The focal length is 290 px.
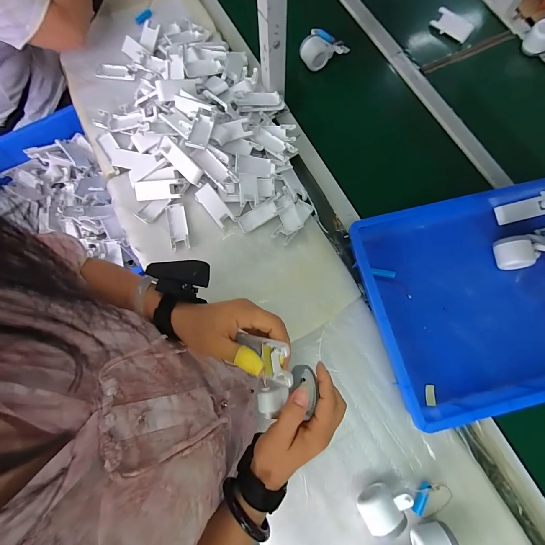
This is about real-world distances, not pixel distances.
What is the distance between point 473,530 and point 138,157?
914 millimetres

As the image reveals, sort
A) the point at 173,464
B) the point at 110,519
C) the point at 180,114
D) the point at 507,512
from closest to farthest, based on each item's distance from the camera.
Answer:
the point at 110,519
the point at 173,464
the point at 507,512
the point at 180,114

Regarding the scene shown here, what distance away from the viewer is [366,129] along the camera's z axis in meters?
0.815

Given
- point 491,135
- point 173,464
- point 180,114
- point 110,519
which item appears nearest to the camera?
point 110,519

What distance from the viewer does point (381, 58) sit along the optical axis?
74.4 centimetres

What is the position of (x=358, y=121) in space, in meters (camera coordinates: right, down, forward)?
(0.235, -0.415, 0.809)

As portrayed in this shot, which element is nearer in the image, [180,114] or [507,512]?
[507,512]

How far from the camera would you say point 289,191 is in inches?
24.34

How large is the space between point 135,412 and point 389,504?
0.413 meters

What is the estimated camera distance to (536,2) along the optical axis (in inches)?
32.24

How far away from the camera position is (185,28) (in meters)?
0.757

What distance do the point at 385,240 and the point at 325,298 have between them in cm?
17.3

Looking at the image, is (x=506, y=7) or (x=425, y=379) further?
(x=506, y=7)

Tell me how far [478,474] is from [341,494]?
23.0cm

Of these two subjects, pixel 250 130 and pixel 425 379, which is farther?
pixel 250 130

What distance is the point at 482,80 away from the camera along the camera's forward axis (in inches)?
29.83

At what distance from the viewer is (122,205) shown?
64.0 centimetres

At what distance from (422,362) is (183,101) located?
702 mm

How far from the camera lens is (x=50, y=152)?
31.43 inches

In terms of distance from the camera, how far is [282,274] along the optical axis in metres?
0.592

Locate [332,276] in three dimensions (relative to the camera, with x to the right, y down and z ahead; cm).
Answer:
(11.8, 0.8, 58.1)

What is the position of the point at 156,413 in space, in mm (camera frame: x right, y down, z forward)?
(-105, 128, 267)

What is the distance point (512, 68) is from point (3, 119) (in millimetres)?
1363
